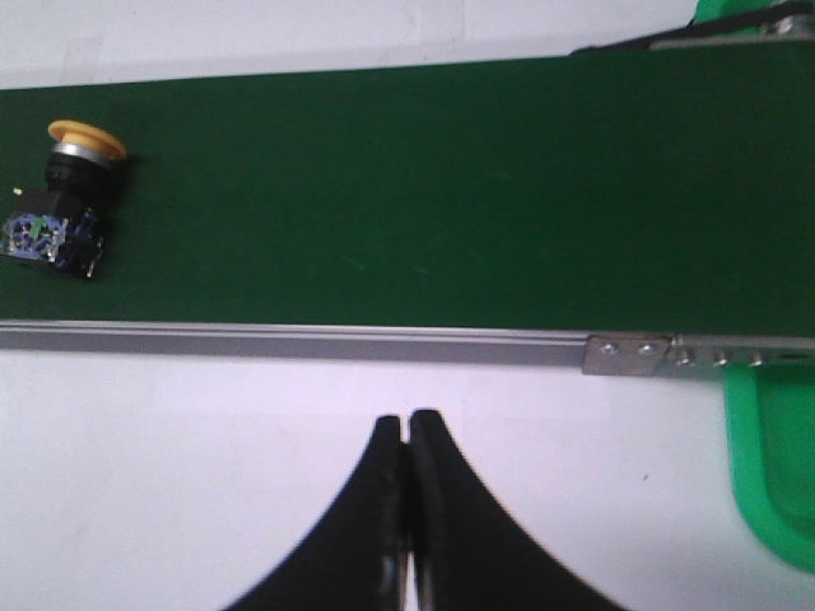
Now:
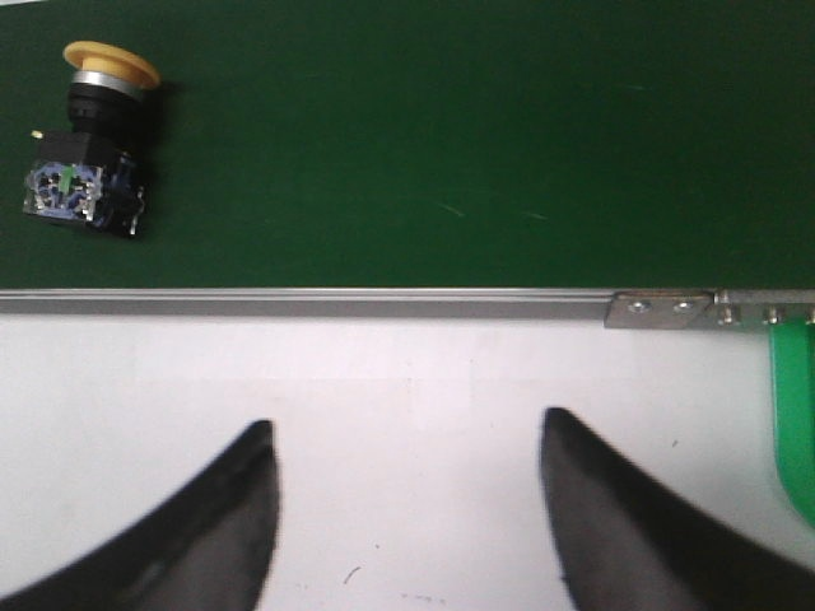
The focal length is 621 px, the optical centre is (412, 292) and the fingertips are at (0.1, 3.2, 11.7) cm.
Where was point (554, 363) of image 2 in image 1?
[538, 404]
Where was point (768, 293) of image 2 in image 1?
[716, 337]
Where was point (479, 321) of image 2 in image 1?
[469, 365]
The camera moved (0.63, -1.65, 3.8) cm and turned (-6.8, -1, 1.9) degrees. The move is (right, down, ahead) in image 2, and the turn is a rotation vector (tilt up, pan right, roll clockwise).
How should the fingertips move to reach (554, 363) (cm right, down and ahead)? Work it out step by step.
Match in image 1: (538, 404)
Lens distortion: small
Corrected for the turn = (538, 404) rotated by (6.8, 1, -1.9) degrees = (550, 325)
Parallax in y = 325 - 363 = -38 px
Pixels from centre = 325 - 292 = 33 px
Depth = (focal length * move down - pixels from centre * move ahead) / parallax = (621 * (-1.65) - 33 * 3.8) / (-38) = (-1024.65 - 125.4) / (-38) = -1150.05 / (-38) = 30.3 cm
Right of the camera = (x - centre x) * depth / focal length = (554 - 412) * 30.3 / 621 = 6.9 cm
Down from the camera = (y - centre y) * depth / focal length = (363 - 292) * 30.3 / 621 = 3.5 cm
Offset = (right, down, depth) - fingertips = (6.9, 3.5, 30.3) - (0.1, 3.2, 11.7) = (6.8, 0.3, 18.6) cm
Between the fingers? no
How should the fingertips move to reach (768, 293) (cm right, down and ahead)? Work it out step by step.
Match in image 1: (716, 337)
Lens distortion: small
Corrected for the turn = (716, 337) rotated by (6.8, 1, -1.9) degrees = (729, 253)
Parallax in y = 253 - 293 = -40 px
Pixels from centre = 253 - 292 = -39 px
Depth = (focal length * move down - pixels from centre * move ahead) / parallax = (621 * (-1.65) - (-39) * 3.8) / (-40) = (-1024.65 - (-148.2)) / (-40) = -876.45 / (-40) = 21.9 cm
Right of the camera: about 12.4 cm
Down from the camera: about 0.0 cm
Offset = (right, down, depth) - fingertips = (12.4, 0.0, 21.9) - (0.1, 3.2, 11.7) = (12.3, -3.2, 10.2) cm
Between the fingers? no
